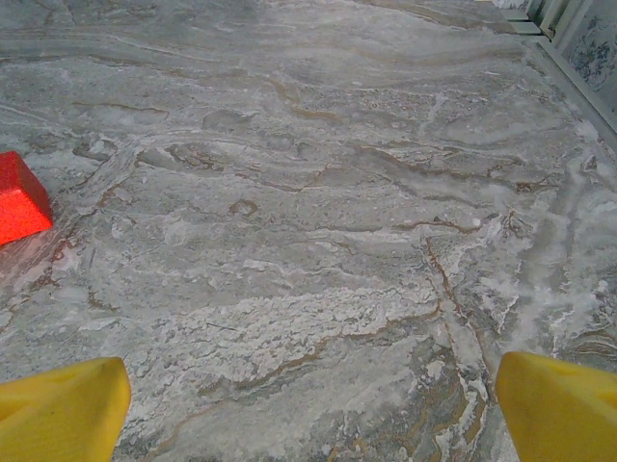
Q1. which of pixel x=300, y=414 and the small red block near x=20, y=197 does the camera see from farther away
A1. The small red block near x=20, y=197

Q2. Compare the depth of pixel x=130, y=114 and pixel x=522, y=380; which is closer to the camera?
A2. Pixel x=522, y=380

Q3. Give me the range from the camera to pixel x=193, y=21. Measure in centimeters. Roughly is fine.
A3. 32 cm

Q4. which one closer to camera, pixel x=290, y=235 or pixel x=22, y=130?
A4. Pixel x=290, y=235

